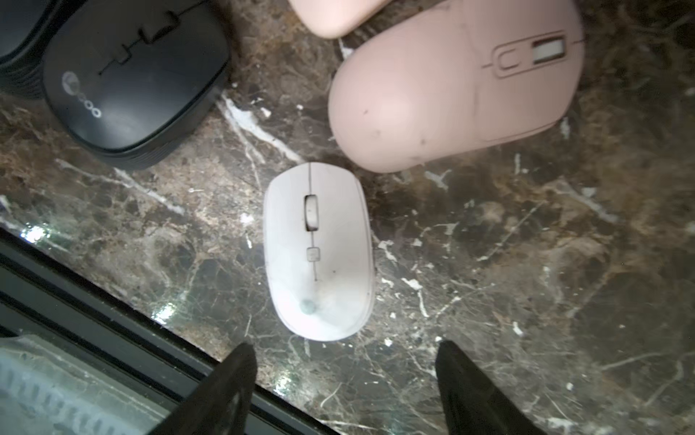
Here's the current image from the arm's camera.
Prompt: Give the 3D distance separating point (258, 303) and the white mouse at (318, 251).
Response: 7.4 cm.

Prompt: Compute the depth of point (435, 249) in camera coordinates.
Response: 14.7 cm.

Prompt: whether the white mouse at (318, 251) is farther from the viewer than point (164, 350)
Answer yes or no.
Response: No.

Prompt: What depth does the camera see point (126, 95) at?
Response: 11.0 cm.

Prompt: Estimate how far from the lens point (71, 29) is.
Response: 10.7 cm.

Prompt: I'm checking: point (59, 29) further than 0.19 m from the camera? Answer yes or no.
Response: No.

